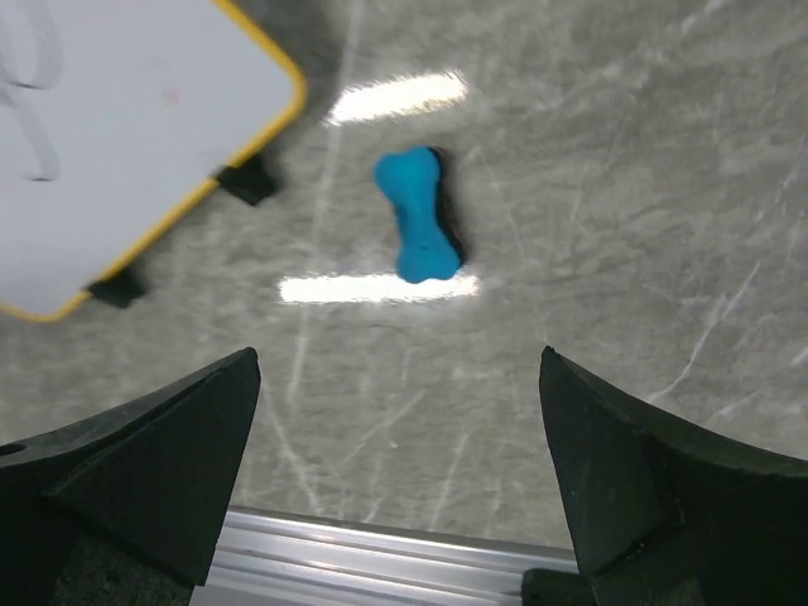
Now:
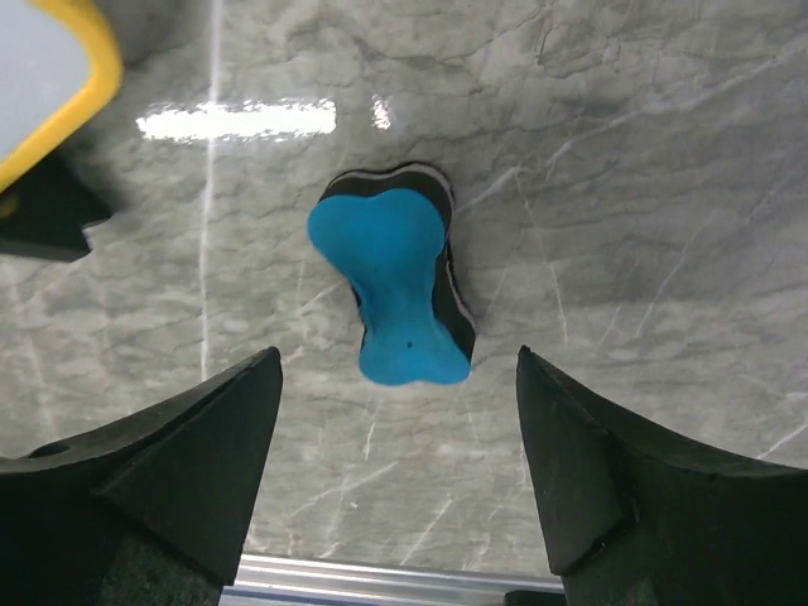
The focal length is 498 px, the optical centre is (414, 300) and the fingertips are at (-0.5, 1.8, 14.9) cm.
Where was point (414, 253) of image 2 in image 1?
[425, 183]
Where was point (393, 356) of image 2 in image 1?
[414, 258]
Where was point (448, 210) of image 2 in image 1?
[445, 163]
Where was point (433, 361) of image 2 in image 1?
[437, 259]
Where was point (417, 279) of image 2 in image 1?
[426, 199]
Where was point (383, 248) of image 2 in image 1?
[409, 182]
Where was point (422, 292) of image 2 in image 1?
[429, 207]
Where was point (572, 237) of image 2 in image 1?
[514, 186]
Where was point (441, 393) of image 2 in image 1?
[452, 314]
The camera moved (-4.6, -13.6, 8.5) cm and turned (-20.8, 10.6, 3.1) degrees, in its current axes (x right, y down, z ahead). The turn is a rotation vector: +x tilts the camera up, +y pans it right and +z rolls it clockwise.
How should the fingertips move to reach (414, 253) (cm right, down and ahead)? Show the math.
In image 1: (425, 183)
Lens distortion: small
Without the rotation = (425, 183) rotated by (20.8, -10.6, -3.1) degrees = (312, -38)
Disparity in y = -38 - 253 = -291 px
Pixels from centre = -38 - 300 = -338 px
Depth = (focal length × move down - pixels from centre × move ahead) / disparity = (498 × (-13.6) - (-338) × 8.5) / (-291) = (-6772.8 - (-2873)) / (-291) = -3899.8 / (-291) = 13.4 cm
Right of the camera = (x - centre x) × depth / focal length = (414 - 414) × 13.4 / 498 = 0.0 cm
Down from the camera = (y - centre y) × depth / focal length = (253 - 300) × 13.4 / 498 = -1.3 cm
From the fingertips = (right, down, depth) - fingertips = (0.0, -1.3, 13.4) - (-0.5, 1.8, 14.9) = (0.5, -3.1, -1.5) cm
Between the fingers? no
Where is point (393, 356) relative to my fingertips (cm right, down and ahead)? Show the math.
In image 1: (414, 258)
Lens distortion: small
Without the rotation = (414, 258) rotated by (20.8, -10.6, -3.1) degrees = (307, 61)
Disparity in y = 61 - 356 = -295 px
Pixels from centre = 61 - 300 = -239 px
Depth = (focal length × move down - pixels from centre × move ahead) / disparity = (498 × (-13.6) - (-239) × 8.5) / (-295) = (-6772.8 - (-2031.5)) / (-295) = -4741.3 / (-295) = 16.1 cm
Right of the camera = (x - centre x) × depth / focal length = (393 - 414) × 16.1 / 498 = -0.7 cm
Down from the camera = (y - centre y) × depth / focal length = (356 - 300) × 16.1 / 498 = 1.8 cm
From the fingertips = (right, down, depth) - fingertips = (-0.7, 1.8, 16.1) - (-0.5, 1.8, 14.9) = (-0.2, 0.0, 1.2) cm
Between the fingers? maybe
